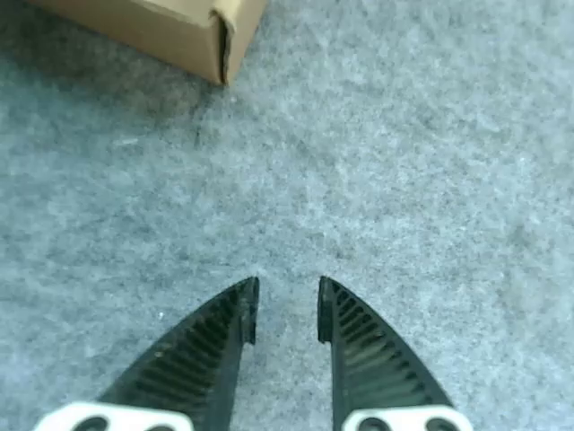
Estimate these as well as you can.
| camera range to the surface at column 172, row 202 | 5.2 in |
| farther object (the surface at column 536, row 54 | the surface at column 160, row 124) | the surface at column 536, row 54 |
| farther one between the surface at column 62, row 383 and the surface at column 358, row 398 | the surface at column 62, row 383 |
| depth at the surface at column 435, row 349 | 5.5 in |
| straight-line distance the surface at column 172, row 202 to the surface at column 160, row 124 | 1.0 in |
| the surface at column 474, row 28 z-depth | 6.1 in |
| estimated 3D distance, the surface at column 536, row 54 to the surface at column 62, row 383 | 7.9 in |
